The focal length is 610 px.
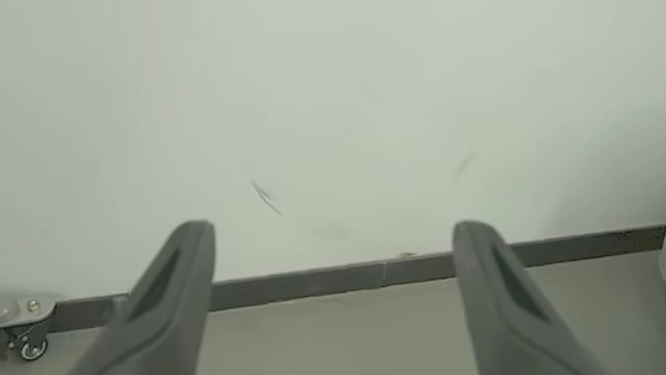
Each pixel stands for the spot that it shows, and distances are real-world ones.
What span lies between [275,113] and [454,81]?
0.232 m

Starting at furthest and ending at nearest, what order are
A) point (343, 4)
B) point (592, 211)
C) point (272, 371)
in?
point (592, 211), point (272, 371), point (343, 4)

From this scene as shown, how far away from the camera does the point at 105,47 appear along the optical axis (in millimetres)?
681

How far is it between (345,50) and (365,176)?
179mm

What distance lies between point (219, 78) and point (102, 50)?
13.3 cm

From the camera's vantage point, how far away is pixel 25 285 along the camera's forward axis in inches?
32.12

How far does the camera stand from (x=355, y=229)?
2.819 feet

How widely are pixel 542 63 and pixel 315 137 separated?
12.23 inches

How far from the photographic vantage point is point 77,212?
2.544ft

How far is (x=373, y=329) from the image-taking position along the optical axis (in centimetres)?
84.4

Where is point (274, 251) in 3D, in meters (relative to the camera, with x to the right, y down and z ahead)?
(-0.083, 0.092, 0.857)

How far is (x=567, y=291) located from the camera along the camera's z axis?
904mm

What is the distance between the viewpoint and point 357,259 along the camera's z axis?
0.888m

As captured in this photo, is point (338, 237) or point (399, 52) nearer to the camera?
point (399, 52)

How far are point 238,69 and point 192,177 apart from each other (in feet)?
0.513

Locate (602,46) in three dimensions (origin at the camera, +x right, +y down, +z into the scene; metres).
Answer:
(0.351, -0.184, 0.773)

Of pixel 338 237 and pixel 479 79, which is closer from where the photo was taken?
pixel 479 79

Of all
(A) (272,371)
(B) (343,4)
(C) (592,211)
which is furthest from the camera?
(C) (592,211)

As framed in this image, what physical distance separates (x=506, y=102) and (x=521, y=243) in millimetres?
244

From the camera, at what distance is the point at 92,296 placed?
0.843 m

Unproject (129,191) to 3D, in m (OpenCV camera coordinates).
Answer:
(-0.260, 0.005, 0.773)

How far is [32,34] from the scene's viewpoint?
66.3 centimetres

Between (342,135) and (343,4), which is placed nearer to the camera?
(343,4)
